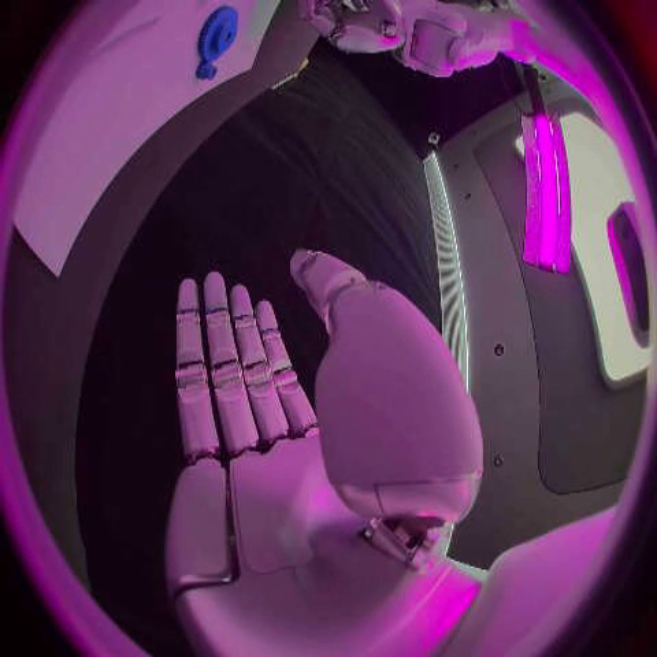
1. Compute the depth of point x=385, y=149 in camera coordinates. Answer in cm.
123.0 centimetres
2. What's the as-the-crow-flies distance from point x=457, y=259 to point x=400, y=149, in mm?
1042 millimetres
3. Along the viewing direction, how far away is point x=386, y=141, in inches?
51.0 inches
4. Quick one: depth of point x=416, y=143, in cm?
171.5 centimetres
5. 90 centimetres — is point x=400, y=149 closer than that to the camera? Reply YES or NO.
NO
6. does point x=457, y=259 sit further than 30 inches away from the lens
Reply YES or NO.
YES
